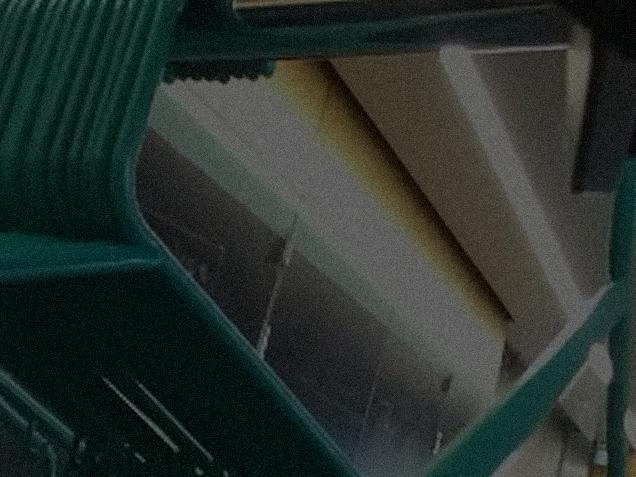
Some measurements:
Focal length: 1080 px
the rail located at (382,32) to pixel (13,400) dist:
0.3 m
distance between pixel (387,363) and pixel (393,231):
0.6 m
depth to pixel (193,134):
3.1 m
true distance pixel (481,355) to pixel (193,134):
3.1 m
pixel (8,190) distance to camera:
0.4 m
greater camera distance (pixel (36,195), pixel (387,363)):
Pixel (387,363)
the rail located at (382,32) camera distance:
0.4 m
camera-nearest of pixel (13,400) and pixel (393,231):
Pixel (13,400)
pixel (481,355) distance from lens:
5.8 m
